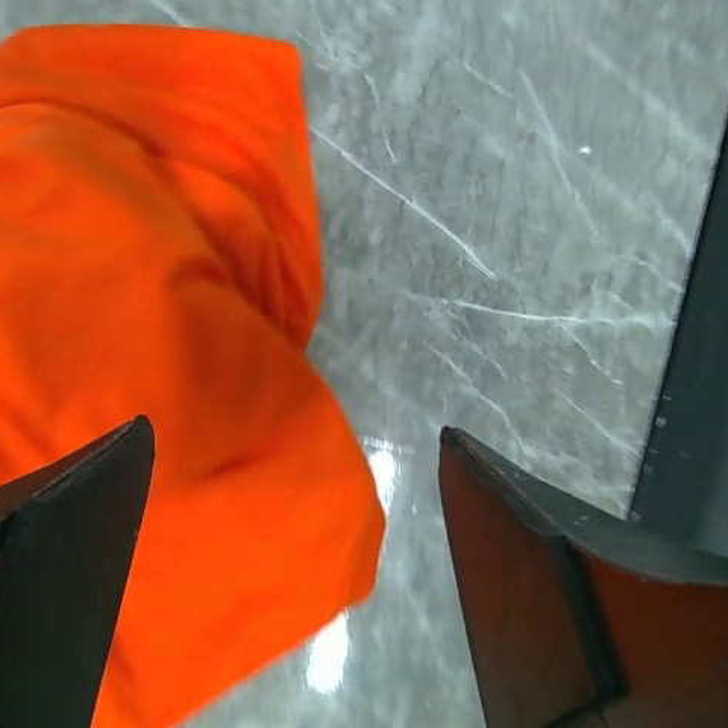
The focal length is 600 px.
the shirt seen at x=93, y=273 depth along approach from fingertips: 2.8 in.
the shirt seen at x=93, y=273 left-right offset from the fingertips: Left: 2.8 in.
